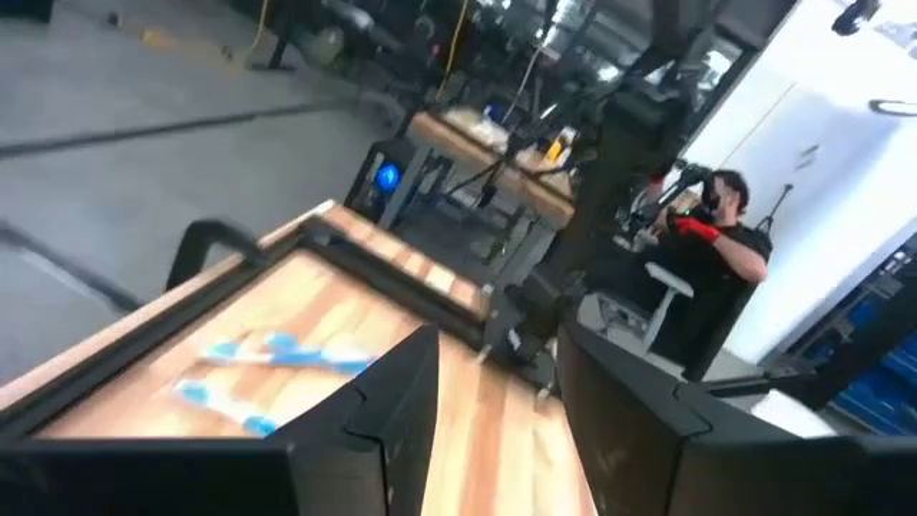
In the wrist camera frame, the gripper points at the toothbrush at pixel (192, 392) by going down.
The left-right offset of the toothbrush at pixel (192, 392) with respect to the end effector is 247 millimeters left.
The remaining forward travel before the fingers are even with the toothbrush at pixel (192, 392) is 244 millimeters.
